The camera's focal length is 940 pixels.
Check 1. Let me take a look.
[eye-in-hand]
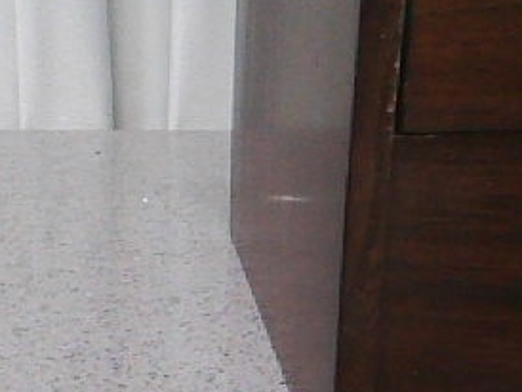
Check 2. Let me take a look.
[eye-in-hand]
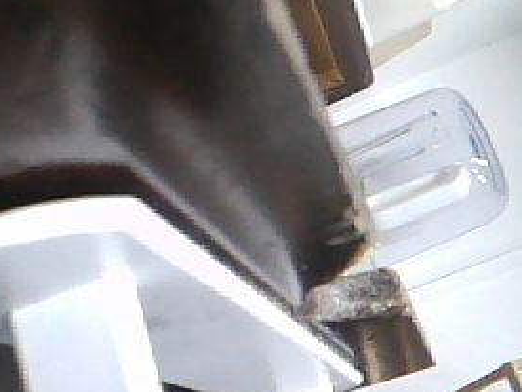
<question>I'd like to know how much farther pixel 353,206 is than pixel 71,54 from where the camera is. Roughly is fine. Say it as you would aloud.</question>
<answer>Seventy-eight millimetres.</answer>
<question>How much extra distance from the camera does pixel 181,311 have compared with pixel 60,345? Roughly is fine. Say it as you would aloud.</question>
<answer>Twenty-four millimetres.</answer>
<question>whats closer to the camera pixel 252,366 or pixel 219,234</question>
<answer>Pixel 219,234.</answer>
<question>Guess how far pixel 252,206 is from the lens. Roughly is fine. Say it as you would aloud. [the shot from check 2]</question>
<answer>One hundred twenty-six millimetres.</answer>
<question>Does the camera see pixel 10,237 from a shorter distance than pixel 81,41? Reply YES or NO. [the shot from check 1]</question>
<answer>YES.</answer>
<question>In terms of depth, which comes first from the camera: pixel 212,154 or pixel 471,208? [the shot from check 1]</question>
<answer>Pixel 471,208.</answer>
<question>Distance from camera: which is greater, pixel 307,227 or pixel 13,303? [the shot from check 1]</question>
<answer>Pixel 13,303.</answer>
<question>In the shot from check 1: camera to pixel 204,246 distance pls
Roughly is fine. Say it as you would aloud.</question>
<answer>Five hundred six millimetres.</answer>
